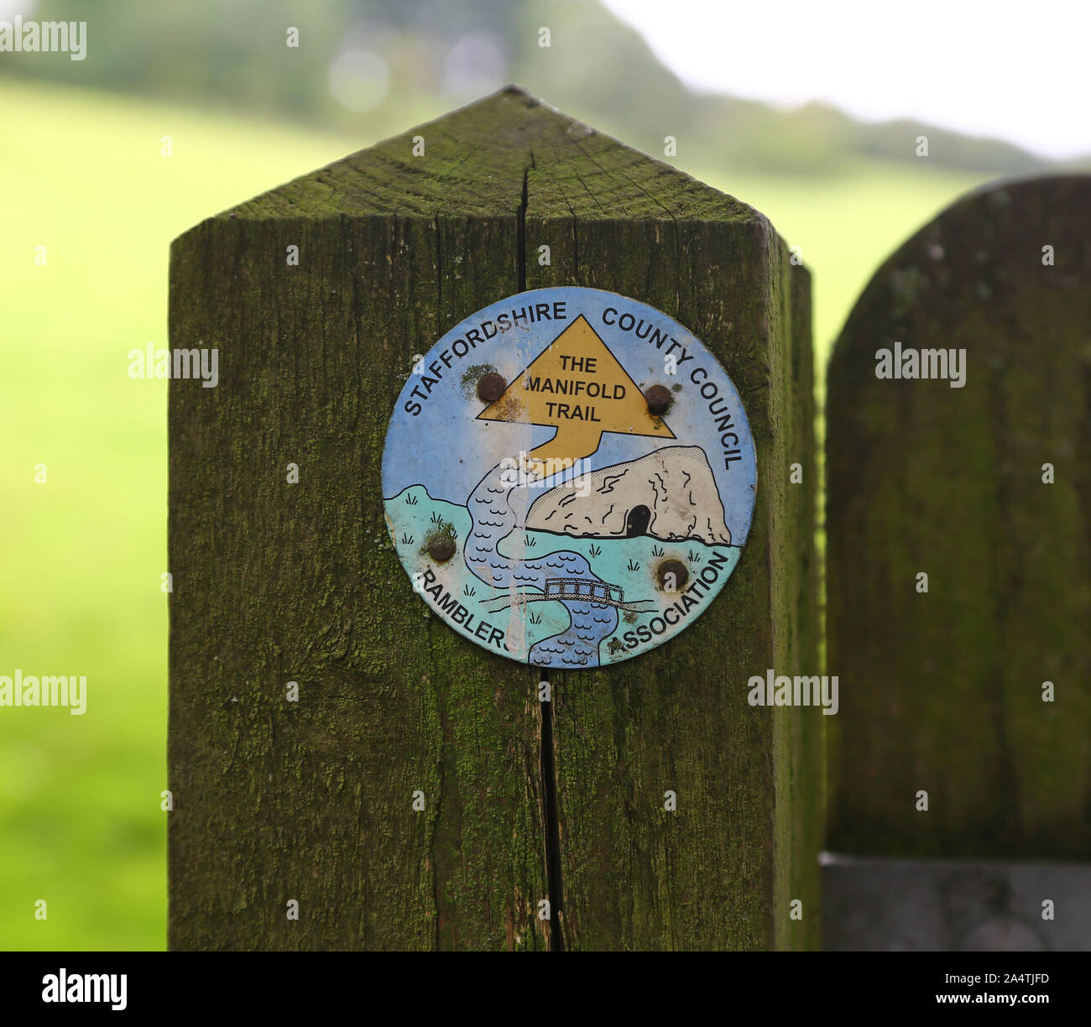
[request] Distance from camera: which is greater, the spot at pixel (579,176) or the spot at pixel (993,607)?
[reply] spot at pixel (993,607)
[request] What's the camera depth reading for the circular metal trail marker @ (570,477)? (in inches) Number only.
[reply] 12
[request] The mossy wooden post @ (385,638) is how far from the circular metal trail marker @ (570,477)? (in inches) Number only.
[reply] 2
